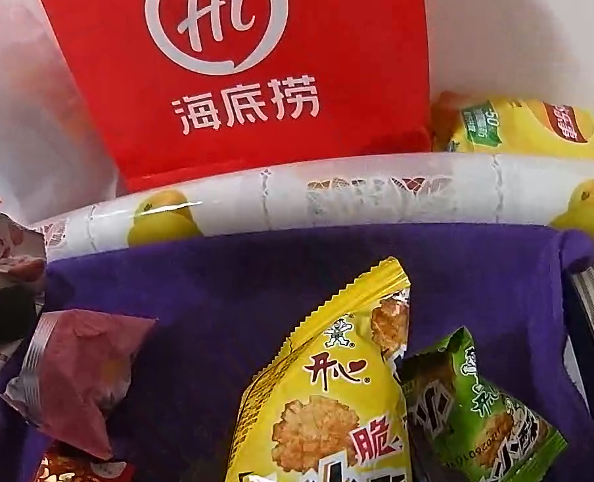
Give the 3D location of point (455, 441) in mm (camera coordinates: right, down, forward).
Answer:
(47, 58, 103)

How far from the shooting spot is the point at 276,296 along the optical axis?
0.221 m

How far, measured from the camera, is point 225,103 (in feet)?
0.792

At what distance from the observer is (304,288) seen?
219 mm

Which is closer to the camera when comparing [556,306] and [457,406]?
[457,406]

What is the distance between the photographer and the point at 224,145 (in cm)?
26.2

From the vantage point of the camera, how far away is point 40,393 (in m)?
0.151

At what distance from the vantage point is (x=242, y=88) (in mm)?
232

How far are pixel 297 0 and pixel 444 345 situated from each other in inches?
7.32

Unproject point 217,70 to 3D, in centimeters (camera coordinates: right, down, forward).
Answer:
(-4.8, -10.4, 22.6)

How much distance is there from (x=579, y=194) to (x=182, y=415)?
23.6 centimetres

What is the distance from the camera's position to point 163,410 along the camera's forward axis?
183 millimetres

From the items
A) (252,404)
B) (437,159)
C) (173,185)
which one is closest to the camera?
(252,404)

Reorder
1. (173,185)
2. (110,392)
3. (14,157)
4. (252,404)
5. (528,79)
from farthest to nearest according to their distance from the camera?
(528,79), (14,157), (173,185), (110,392), (252,404)

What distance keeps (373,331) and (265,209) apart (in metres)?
0.135

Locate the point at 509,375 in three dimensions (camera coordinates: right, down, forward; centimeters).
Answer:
(9.7, 5.8, 15.8)

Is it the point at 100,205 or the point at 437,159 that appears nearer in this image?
the point at 437,159

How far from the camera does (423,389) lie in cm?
11.4

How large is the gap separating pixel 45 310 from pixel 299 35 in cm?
23.4

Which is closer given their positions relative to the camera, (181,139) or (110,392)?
(110,392)

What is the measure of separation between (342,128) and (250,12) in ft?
0.295

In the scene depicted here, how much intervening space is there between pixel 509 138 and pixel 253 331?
0.208 metres

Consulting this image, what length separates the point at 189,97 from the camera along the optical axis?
0.792 ft
